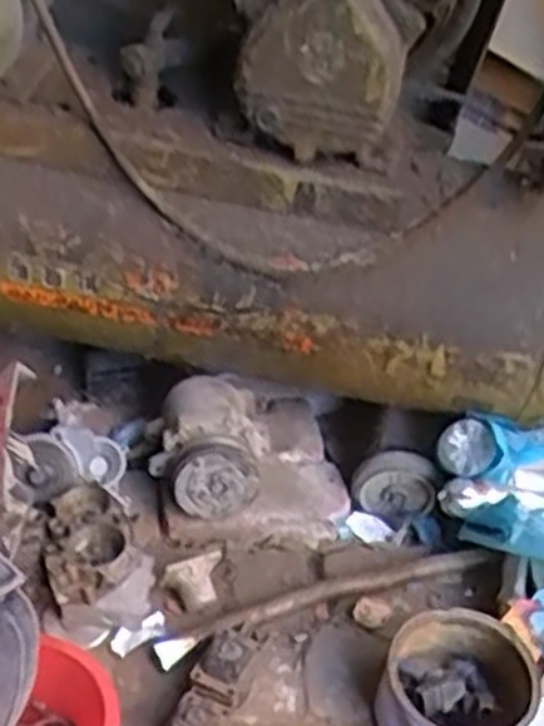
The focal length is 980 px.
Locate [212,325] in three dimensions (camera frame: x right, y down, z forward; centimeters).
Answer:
(-6.4, -3.9, 106.4)

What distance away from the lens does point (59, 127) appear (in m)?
1.004

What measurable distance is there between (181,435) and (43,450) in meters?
0.155

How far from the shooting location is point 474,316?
104.8 cm

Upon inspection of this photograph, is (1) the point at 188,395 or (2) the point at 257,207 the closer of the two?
(2) the point at 257,207

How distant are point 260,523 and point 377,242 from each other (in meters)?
0.362

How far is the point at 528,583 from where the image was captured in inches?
41.21

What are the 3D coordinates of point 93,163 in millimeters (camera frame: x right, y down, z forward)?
(-178, -196, 1013)

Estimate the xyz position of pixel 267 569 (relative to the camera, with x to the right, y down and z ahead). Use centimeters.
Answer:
(-0.5, 24.0, 112.5)

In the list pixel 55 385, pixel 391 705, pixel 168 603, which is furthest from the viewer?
pixel 55 385

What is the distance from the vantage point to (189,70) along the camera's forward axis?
3.513ft

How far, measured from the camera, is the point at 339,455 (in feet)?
4.105

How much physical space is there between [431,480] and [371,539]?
0.115 meters

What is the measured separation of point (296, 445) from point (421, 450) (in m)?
0.173

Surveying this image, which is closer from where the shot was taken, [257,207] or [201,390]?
[257,207]

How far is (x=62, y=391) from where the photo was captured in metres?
1.258

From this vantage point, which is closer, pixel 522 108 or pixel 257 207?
pixel 257 207

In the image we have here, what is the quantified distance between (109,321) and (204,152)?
8.44 inches

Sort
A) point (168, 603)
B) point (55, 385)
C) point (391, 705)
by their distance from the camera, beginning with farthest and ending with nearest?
1. point (55, 385)
2. point (168, 603)
3. point (391, 705)

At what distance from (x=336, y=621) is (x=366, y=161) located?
0.487 meters

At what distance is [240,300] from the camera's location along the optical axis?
103.5cm

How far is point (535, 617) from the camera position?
104.1cm

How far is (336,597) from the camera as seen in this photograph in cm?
108.5
